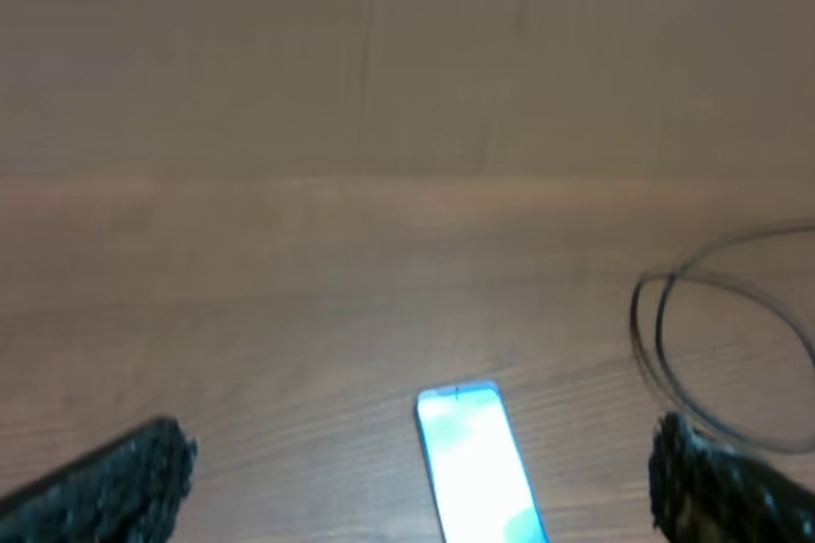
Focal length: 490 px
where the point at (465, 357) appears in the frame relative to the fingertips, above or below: above
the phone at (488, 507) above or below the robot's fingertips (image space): below
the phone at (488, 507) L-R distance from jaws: 5 centimeters right
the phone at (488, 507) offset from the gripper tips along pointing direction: 19 centimeters
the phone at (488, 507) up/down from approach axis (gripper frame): 25 centimeters down
